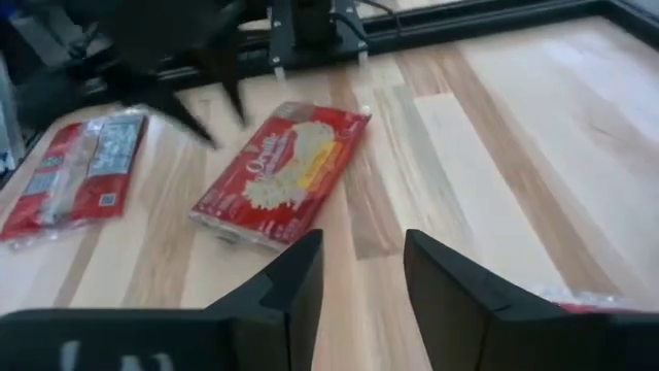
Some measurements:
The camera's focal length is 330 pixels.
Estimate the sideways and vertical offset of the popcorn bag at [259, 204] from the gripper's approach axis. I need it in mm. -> Left 74mm, down 57mm.
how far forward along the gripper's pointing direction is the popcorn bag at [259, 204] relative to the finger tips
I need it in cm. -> 16.2cm.
